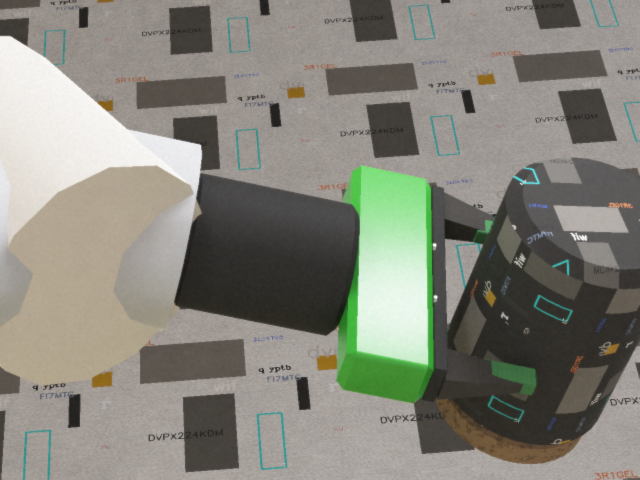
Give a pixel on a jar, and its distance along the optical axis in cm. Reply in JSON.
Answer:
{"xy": [551, 307], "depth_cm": 83.0}

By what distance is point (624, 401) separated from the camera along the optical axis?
7.141ft

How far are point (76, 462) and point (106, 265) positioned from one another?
1349mm

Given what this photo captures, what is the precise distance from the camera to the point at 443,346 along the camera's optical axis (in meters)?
0.838

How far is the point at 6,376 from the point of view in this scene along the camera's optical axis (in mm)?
2234

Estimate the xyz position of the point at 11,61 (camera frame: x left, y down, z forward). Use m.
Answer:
(0.136, -0.079, 0.849)

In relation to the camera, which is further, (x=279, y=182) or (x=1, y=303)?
(x=279, y=182)

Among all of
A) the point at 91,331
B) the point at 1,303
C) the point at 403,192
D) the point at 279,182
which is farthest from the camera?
the point at 279,182

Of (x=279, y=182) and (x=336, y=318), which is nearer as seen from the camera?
(x=336, y=318)

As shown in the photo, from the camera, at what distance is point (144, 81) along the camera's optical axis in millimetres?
2656

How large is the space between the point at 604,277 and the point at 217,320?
1.500 m

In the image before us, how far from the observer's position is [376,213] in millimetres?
887

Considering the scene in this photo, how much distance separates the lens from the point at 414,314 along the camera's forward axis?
84.5cm

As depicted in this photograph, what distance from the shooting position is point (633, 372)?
221.1 cm

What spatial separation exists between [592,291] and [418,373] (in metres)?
0.082

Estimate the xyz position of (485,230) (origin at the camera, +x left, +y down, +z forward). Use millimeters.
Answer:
(-78, -4, 910)

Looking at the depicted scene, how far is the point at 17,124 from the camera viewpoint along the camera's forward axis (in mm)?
808

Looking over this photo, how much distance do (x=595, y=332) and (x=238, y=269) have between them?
0.515 feet
